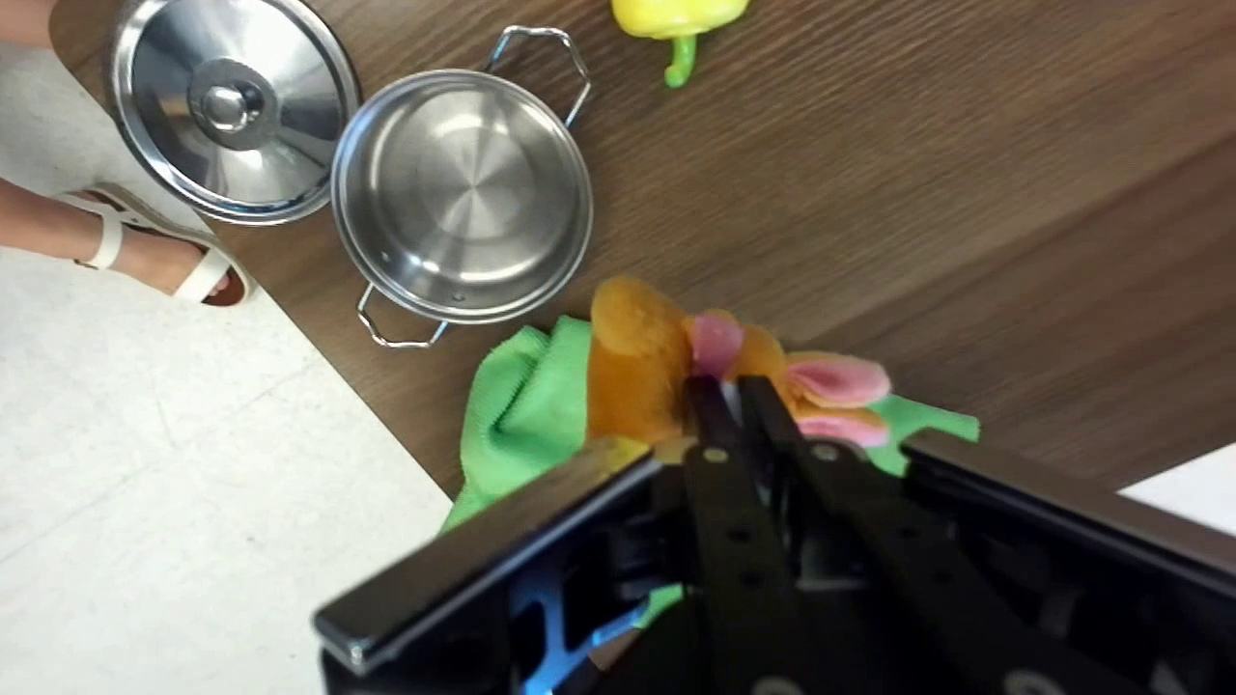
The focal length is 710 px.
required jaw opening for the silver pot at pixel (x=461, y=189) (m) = 0.100
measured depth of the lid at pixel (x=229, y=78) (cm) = 27.8
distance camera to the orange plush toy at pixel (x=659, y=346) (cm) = 17.1
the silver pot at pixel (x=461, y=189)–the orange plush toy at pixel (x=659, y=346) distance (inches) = 6.4
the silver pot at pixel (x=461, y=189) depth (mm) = 299
